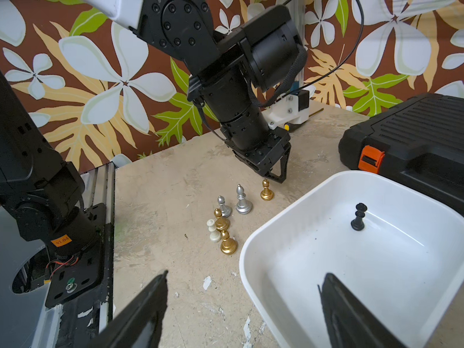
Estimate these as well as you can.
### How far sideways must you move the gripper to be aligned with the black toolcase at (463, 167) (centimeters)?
31.1 cm right.

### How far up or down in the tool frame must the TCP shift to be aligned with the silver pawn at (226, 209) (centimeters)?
13.3 cm down.

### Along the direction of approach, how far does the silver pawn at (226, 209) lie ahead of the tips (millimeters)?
238 mm.

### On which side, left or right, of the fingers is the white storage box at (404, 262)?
Right.

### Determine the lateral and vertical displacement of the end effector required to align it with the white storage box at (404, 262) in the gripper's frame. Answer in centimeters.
20.7 cm right, 12.2 cm down.

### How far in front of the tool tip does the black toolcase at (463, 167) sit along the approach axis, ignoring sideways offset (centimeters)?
19.1 cm.

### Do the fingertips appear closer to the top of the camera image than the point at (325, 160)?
No.

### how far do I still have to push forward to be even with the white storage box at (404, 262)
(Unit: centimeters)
11.7 cm.

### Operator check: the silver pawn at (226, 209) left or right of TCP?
Left.

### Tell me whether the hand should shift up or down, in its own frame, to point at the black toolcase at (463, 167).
Down.

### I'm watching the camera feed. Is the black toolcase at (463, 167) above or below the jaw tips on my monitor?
Above.

